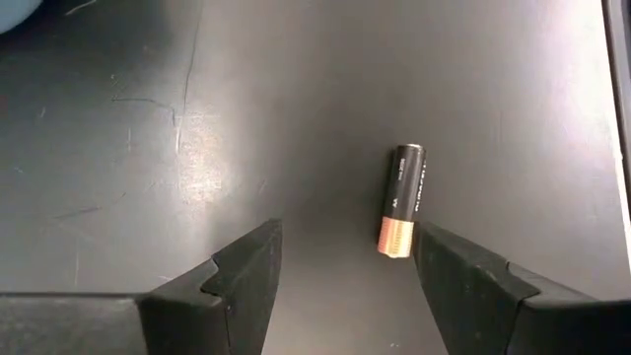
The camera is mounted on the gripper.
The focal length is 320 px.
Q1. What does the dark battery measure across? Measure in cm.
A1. My estimate is 1.6cm.

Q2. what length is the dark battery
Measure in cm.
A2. Roughly 5.2cm.

